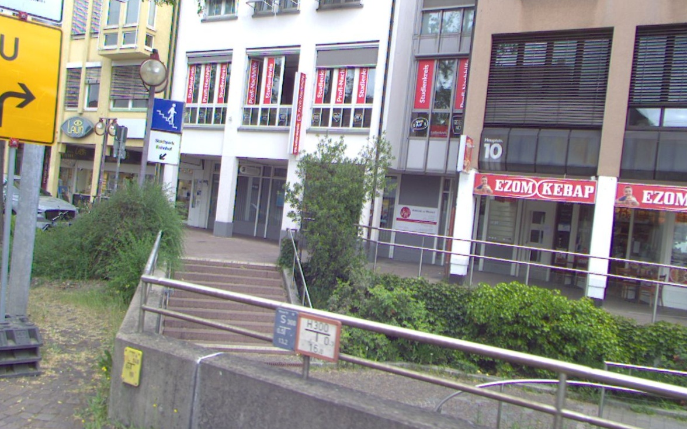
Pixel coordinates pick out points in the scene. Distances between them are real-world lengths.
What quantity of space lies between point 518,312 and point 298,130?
11304 millimetres

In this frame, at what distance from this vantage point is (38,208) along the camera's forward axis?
233 inches

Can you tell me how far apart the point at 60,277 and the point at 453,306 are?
815 centimetres

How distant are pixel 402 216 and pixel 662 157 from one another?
31.8 ft

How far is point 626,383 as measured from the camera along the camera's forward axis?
10.4 m

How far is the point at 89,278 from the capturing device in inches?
305

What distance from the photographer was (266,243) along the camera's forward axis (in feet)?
72.1

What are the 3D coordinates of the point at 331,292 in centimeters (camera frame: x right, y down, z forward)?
(-29, 178, 1369)

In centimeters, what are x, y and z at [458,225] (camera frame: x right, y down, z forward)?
(300, 27, 1526)

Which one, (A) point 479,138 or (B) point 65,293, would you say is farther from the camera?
(A) point 479,138

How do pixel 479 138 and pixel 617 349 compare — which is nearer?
pixel 617 349

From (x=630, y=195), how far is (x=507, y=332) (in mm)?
4542

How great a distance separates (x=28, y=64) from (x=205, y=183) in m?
22.0

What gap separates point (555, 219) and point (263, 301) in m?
10.4

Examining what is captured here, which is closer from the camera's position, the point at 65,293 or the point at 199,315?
the point at 65,293

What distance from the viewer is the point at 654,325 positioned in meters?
11.0

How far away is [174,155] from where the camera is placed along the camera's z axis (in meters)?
13.6

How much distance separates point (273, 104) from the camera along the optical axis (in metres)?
24.4

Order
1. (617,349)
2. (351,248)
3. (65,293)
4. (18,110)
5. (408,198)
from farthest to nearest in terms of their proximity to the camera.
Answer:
(408,198)
(351,248)
(617,349)
(65,293)
(18,110)

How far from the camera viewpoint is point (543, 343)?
11.5 meters

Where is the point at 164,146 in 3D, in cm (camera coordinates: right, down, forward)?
(-425, -156, 1354)

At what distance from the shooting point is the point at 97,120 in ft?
85.4

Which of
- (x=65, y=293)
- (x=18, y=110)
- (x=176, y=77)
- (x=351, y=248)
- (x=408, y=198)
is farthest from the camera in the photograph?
(x=176, y=77)
